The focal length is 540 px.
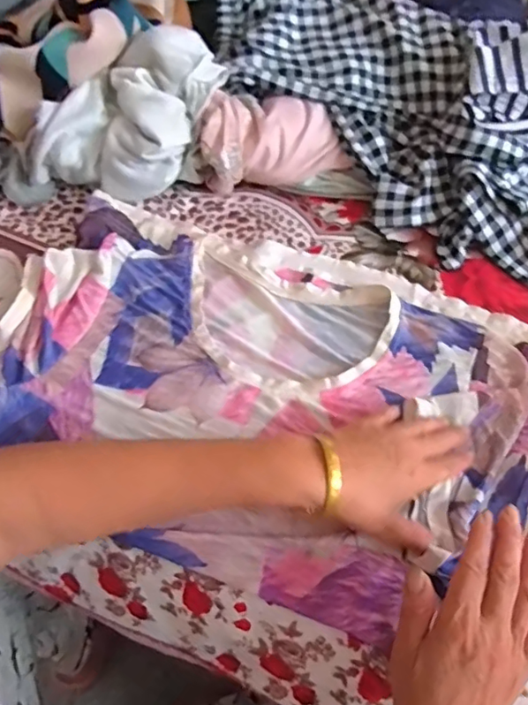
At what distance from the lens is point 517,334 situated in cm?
48.6

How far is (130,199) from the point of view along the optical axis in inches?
23.53

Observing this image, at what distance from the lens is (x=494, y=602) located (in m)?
0.297

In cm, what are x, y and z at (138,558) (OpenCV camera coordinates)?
(-9.7, 16.0, 40.1)

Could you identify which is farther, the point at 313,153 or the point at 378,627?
the point at 313,153

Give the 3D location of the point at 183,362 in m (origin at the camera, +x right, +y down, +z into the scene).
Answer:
(-0.069, 0.012, 0.480)

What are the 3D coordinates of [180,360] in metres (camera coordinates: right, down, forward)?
(-0.072, 0.010, 0.481)

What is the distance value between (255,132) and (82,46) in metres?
0.166

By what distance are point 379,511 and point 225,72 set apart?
1.504 feet

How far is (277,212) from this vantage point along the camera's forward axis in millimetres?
596

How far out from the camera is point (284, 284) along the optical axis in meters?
0.531

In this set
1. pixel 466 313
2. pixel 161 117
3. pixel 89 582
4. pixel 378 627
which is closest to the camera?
pixel 378 627

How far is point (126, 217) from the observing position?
581 millimetres

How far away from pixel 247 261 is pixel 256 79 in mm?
184

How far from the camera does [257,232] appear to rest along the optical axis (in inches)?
22.91

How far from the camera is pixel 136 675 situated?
75.8 centimetres

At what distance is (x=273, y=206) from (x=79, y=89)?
0.206 meters

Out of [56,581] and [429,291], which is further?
[429,291]

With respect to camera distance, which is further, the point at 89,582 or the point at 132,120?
the point at 132,120

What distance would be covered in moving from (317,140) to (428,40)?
153 millimetres

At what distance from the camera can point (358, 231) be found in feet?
1.879

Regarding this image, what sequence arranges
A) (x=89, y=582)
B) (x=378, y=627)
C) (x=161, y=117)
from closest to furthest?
(x=378, y=627) → (x=89, y=582) → (x=161, y=117)

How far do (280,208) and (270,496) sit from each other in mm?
358
